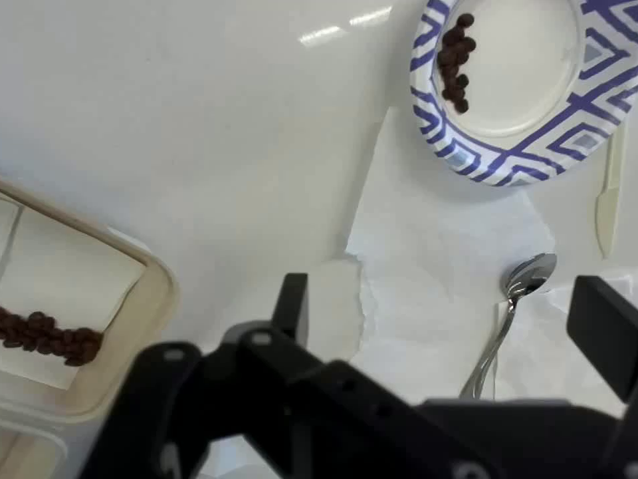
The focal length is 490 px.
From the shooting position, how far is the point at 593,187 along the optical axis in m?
0.359

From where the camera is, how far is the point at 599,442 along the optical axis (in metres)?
0.082

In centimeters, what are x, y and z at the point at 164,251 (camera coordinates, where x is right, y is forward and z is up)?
(-10.3, 33.4, -0.8)

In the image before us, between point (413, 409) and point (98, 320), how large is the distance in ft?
1.032

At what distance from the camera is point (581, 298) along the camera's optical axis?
14.7cm

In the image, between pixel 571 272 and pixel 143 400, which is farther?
pixel 571 272

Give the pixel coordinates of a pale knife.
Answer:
[610,193]

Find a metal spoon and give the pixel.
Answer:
[525, 276]

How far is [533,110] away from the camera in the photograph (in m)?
0.322

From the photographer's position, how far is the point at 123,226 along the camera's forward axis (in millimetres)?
322

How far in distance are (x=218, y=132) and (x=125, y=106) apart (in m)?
0.053

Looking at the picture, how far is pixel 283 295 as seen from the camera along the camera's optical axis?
0.139m

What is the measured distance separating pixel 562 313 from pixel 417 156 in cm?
20.8

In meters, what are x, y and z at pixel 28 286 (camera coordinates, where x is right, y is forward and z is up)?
(-0.189, 0.330, -0.031)

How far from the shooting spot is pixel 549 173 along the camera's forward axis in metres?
0.307

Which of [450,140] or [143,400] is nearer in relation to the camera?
[143,400]

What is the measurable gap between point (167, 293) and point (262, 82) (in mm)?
145

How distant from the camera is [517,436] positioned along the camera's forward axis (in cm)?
8.5

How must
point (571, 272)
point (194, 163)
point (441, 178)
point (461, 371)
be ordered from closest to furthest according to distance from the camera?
point (194, 163), point (441, 178), point (571, 272), point (461, 371)
